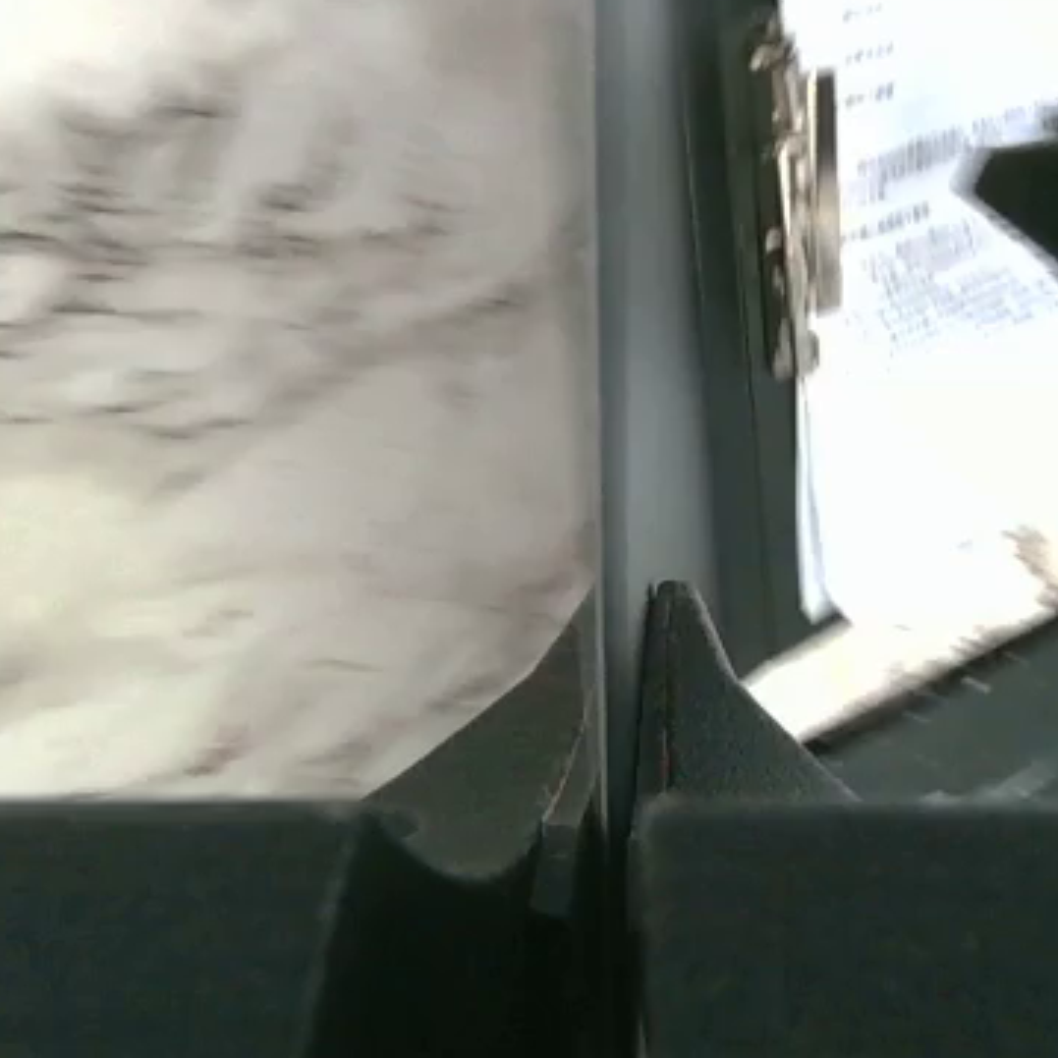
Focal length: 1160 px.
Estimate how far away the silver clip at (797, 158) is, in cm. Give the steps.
Real size ≈ 9.6 cm
Endpoints: (788, 35), (813, 368)
Size in pixels = √((813 − 788)² + (368 − 35)²) = 334 px
Distance = focal length × real size ÷ size in pixels = 1160 × 9.6 ÷ 334 = 33.3 cm
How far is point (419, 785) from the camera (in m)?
0.083
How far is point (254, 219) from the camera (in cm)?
24.8
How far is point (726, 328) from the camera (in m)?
0.334
